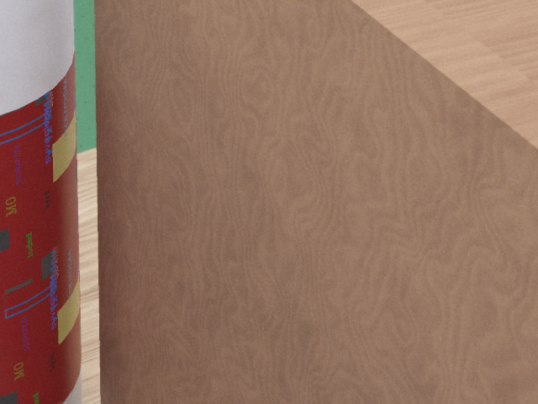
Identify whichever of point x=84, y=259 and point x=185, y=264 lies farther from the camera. Point x=84, y=259
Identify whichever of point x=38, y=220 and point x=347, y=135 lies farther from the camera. Point x=38, y=220
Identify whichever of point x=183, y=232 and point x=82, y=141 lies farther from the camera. Point x=82, y=141
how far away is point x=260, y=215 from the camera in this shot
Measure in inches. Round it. Roughly 17 inches
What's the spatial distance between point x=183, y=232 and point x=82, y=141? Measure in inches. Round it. Roughly 61 inches
